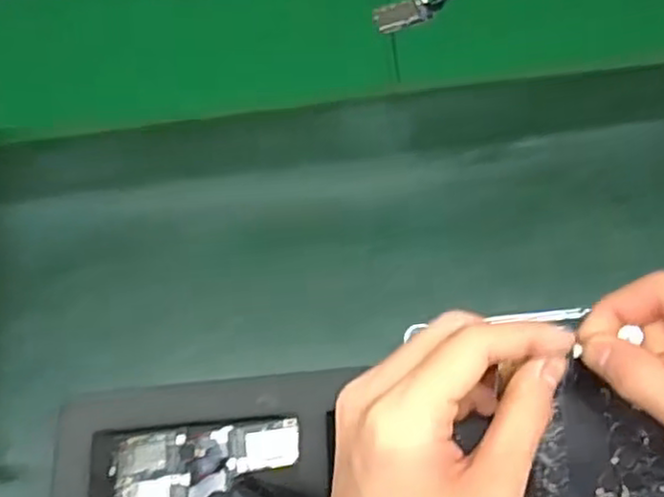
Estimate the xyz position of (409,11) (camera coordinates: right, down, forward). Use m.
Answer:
(0.055, -0.160, 0.457)

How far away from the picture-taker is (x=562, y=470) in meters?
0.315

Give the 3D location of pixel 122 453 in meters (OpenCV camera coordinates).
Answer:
(-0.104, 0.106, 0.380)

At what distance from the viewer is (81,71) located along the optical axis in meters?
0.587

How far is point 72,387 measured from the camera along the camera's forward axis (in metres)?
0.441

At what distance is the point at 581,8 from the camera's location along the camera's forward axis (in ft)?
1.434

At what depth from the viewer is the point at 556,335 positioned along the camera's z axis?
0.261 metres

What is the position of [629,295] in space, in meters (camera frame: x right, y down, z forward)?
(0.125, 0.020, 0.268)

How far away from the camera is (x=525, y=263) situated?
0.387 m

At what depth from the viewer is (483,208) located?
396 mm

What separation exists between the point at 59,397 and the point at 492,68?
0.339m

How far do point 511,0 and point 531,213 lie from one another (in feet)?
0.545

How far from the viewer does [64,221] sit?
43.7 centimetres

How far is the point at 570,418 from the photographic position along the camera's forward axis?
1.047 ft
